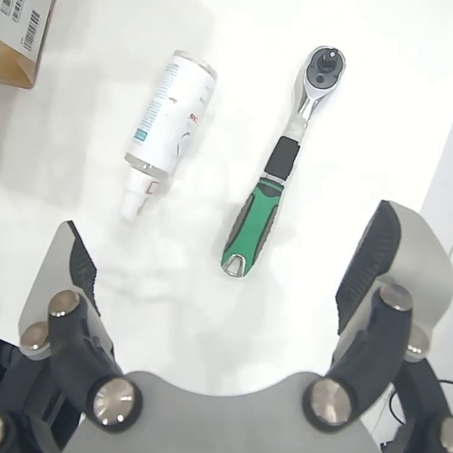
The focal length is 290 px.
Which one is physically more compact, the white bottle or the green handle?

the green handle

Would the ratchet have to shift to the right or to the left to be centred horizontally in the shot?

left

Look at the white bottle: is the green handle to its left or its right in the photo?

right

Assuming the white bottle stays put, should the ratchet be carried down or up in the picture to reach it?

down

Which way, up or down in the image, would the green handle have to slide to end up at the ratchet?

up

